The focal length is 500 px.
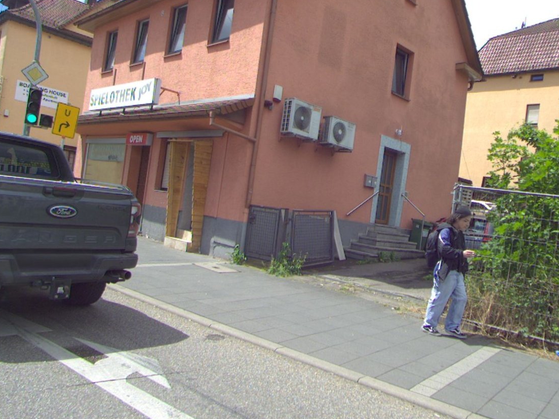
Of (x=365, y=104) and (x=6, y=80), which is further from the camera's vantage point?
(x=6, y=80)

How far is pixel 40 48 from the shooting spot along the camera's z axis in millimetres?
27687

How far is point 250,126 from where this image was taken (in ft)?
35.1

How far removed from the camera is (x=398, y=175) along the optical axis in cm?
1440

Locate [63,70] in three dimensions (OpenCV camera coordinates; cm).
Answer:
(-1169, -730, 2849)

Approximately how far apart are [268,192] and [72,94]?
856 inches

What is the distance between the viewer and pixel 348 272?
10803 mm

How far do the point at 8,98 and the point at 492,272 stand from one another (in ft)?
87.2

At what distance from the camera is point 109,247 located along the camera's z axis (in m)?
4.68

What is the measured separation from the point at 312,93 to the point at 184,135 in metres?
3.31

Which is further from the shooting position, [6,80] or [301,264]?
[6,80]

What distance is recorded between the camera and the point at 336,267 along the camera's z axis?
437 inches

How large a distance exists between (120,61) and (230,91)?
648 cm

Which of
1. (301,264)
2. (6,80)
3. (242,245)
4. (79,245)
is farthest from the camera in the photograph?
(6,80)

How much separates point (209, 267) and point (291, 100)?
12.7 ft

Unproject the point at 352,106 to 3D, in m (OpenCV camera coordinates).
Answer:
(1.90, -2.56, 12.70)

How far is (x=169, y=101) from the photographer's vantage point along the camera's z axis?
44.6 ft

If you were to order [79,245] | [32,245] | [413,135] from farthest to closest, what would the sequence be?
[413,135]
[79,245]
[32,245]

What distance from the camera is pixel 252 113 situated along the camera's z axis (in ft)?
35.1

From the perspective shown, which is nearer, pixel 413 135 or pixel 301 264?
pixel 301 264

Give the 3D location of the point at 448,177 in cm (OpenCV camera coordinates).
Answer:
(554, -101, 1592)

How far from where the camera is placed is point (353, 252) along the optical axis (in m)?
12.6

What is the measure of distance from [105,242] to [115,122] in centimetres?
1023
